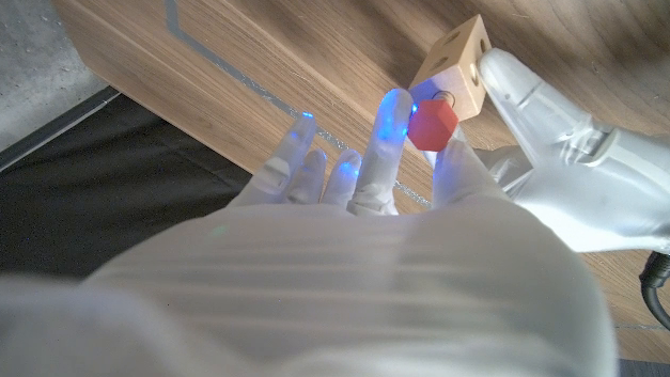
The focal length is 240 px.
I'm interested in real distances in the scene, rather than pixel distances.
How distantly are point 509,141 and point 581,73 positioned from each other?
0.287ft

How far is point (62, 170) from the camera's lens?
0.467 meters

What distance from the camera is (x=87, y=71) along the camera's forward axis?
1.720 feet

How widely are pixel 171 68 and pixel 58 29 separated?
0.245m

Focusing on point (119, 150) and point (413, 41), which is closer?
point (413, 41)

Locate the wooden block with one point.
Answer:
(451, 69)

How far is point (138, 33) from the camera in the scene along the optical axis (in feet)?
1.282

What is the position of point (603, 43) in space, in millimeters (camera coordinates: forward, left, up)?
(208, -230, 115)

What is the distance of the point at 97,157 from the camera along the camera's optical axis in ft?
1.617

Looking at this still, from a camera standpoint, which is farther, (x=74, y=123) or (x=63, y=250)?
(x=74, y=123)

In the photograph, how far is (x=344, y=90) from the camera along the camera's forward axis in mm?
331

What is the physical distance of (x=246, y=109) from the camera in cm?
43.0

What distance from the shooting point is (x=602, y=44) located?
0.208 meters

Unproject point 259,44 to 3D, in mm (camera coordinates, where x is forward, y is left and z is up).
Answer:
(328, 102, 179)

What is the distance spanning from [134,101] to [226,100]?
28.6cm

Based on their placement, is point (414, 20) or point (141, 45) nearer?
point (414, 20)

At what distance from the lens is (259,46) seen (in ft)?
1.084

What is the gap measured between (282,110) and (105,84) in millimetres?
450
